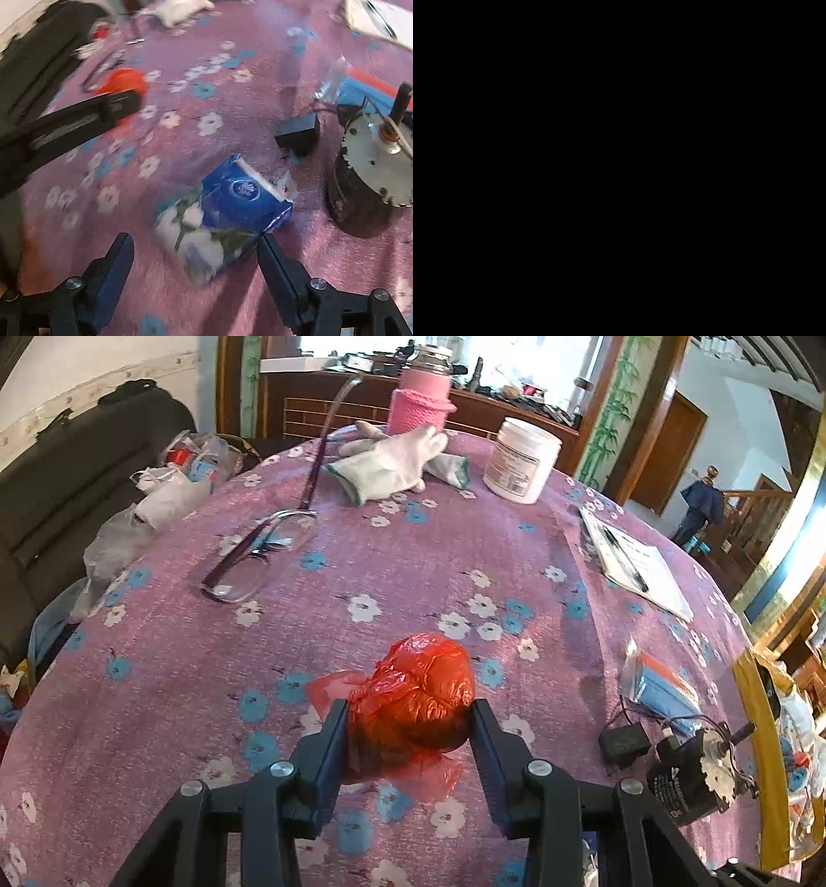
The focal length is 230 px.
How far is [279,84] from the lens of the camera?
0.205 m

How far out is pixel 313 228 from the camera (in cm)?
13.1

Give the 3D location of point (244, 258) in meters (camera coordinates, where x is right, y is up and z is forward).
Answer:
(0.024, -0.055, 0.134)

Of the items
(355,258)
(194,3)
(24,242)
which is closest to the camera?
(24,242)

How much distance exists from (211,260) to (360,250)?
0.094 m

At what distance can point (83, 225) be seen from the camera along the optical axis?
0.181 meters

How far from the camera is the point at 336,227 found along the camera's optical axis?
12.7 cm

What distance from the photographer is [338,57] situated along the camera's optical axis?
206 millimetres

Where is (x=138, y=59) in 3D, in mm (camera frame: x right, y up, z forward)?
(-101, 164, 311)

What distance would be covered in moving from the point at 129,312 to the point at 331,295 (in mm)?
130

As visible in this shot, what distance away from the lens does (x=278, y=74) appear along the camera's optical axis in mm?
212

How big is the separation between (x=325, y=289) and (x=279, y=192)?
0.284 feet

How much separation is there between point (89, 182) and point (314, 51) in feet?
0.910

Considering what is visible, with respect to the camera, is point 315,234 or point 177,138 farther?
point 177,138

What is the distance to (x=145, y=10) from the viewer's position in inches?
16.43

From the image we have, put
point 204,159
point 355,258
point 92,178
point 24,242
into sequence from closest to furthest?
1. point 24,242
2. point 355,258
3. point 204,159
4. point 92,178

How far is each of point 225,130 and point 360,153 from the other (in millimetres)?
116

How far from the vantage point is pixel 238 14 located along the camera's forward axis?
1.035ft

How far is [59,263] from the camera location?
6.51 inches

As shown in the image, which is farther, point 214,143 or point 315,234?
point 214,143

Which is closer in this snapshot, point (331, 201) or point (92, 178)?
point (331, 201)

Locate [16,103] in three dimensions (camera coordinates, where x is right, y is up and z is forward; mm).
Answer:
(-907, 321, 804)

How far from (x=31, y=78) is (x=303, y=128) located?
1245 millimetres
